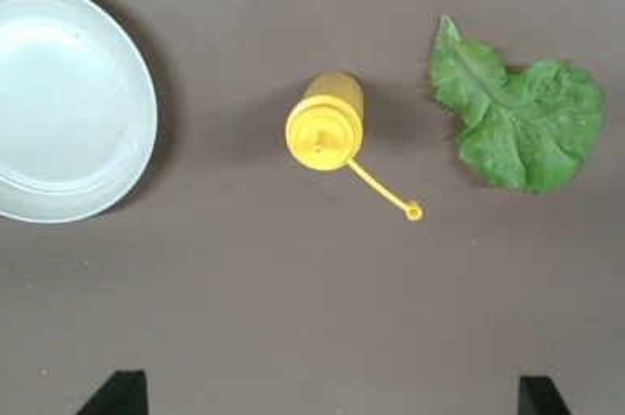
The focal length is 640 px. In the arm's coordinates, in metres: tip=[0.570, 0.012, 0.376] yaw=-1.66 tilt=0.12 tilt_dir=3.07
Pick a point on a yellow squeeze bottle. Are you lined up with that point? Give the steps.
Yellow squeeze bottle: at (323, 124)
Where the gripper would land: (357, 166)
Gap right in the picture ≈ -0.021 m
Gap up in the picture ≈ 0.028 m
Picture right, in the arm's axes = (cos(yaw), sin(yaw)) = (cos(-1.66), sin(-1.66)) = (-0.089, -0.996)
Picture up, in the arm's axes = (-sin(yaw), cos(yaw)) = (0.996, -0.089)
Move = gap right · picture right + gap up · picture up = -0.021 · (-0.089, -0.996) + 0.028 · (0.996, -0.089) = (0.030, 0.018) m
Goal = tip + move = (0.570, 0.012) + (0.030, 0.018) = (0.600, 0.030) m
Length of the move = √(0.030² + 0.018²) = 0.035 m
Lined up (within 0.02 m)? 0.035 ≥ 0.02, so no
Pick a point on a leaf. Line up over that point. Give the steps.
Leaf: at (530, 120)
Where the gripper would land: (357, 166)
Gap right in the picture ≈ 0.139 m
Gap up in the picture ≈ 0.004 m
Picture right, in the arm's axes = (cos(yaw), sin(yaw)) = (cos(-1.66), sin(-1.66)) = (-0.089, -0.996)
Picture up, in the arm's axes = (-sin(yaw), cos(yaw)) = (0.996, -0.089)
Move = gap right · picture right + gap up · picture up = 0.139 · (-0.089, -0.996) + 0.004 · (0.996, -0.089) = (-0.008, -0.139) m
Goal = tip + move = (0.570, 0.012) + (-0.008, -0.139) = (0.562, -0.127) m
Length of the move = √((-0.008)² + (-0.139)²) = 0.139 m
Already lined up (within 0.02 m)? 0.139 ≥ 0.02, so no
